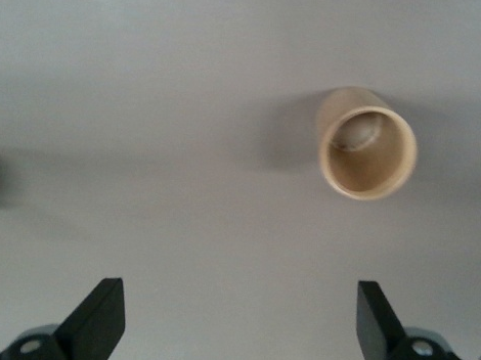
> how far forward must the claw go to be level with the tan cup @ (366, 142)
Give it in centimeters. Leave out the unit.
28.5
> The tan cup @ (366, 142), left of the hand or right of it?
right
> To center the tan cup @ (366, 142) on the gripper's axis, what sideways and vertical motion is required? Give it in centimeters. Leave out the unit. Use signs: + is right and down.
12.1, -2.9
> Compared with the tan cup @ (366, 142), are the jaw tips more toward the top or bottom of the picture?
bottom
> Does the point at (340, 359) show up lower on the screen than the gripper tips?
yes
